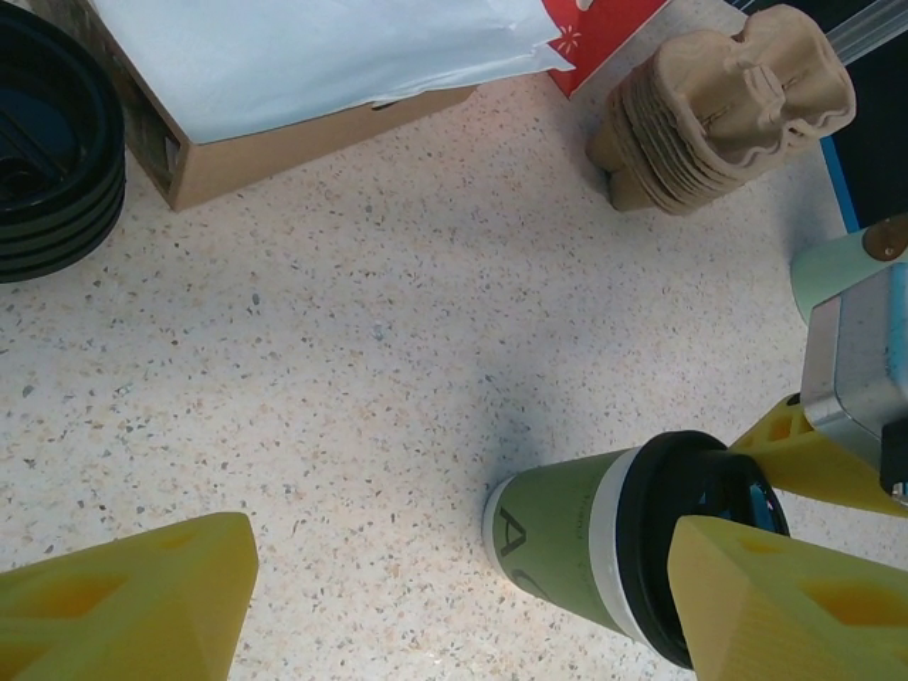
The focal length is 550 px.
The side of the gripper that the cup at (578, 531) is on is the right.
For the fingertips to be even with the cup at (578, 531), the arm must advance 9.5 centimeters.
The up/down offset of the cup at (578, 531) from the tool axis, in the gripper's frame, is 9.5 centimeters down.
